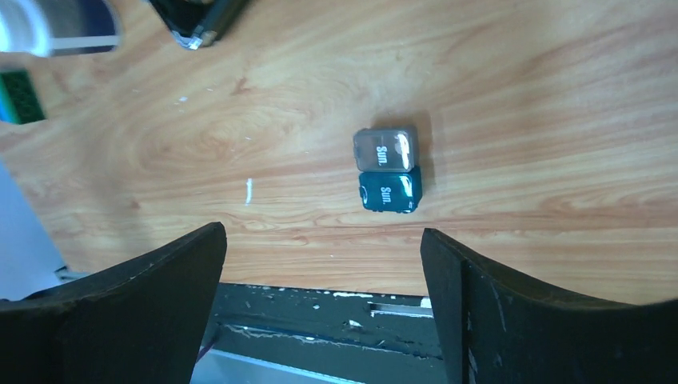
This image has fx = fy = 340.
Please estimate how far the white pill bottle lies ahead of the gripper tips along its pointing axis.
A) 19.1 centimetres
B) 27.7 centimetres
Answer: A)
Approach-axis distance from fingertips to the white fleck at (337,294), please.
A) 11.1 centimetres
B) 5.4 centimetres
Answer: B)
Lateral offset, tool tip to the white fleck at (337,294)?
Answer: 0.8 centimetres right
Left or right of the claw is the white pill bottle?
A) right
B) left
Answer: B)
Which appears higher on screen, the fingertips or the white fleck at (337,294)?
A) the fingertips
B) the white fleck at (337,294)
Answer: A)
